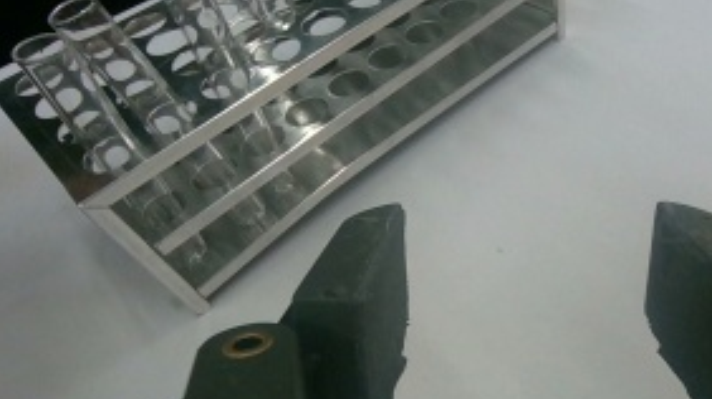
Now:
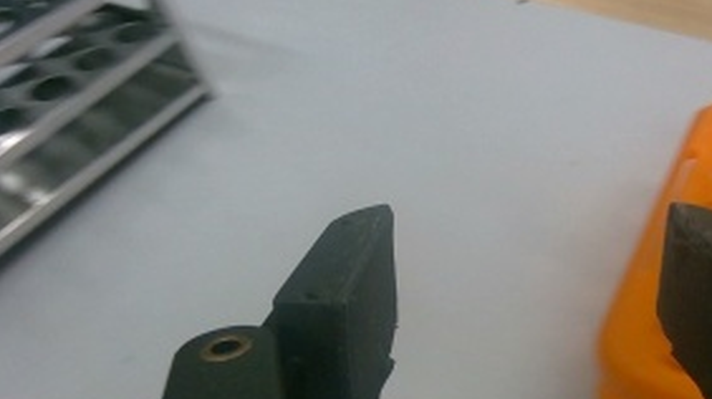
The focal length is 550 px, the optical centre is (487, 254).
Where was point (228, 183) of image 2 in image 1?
[579, 116]
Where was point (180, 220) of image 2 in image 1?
[538, 142]
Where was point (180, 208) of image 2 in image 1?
[537, 132]
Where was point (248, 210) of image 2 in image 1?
[601, 144]
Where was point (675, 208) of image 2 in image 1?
on the gripper
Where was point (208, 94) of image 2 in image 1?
[557, 35]
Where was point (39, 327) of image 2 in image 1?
[427, 209]
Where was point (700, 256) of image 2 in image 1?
on the gripper
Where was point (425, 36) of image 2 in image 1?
out of view
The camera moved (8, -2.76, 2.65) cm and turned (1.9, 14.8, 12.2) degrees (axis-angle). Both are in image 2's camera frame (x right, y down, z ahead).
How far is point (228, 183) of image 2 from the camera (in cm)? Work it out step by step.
Same point in image 1: (579, 116)
Lens distortion: small
Without the rotation = (579, 116) rotated by (-1.9, -14.8, -12.2) degrees = (408, 135)
Parallax in x = 408 - 228 = 180 px
Pixels from centre = 408 - 487 = -79 px
Depth = (focal length * move right - pixels from centre * move ahead) / parallax = (550 * 8 - (-79) * 2.65) / 180 = (4400 - (-209.35)) / 180 = 4609.35 / 180 = 25.6 cm
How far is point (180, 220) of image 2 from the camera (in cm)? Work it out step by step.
Same point in image 1: (538, 142)
Lens distortion: small
Without the rotation = (538, 142) rotated by (-1.9, -14.8, -12.2) degrees = (373, 166)
Parallax in x = 373 - 180 = 193 px
Pixels from centre = 373 - 487 = -114 px
Depth = (focal length * move right - pixels from centre * move ahead) / parallax = (550 * 8 - (-114) * 2.65) / 193 = (4400 - (-302.1)) / 193 = 4702.1 / 193 = 24.4 cm
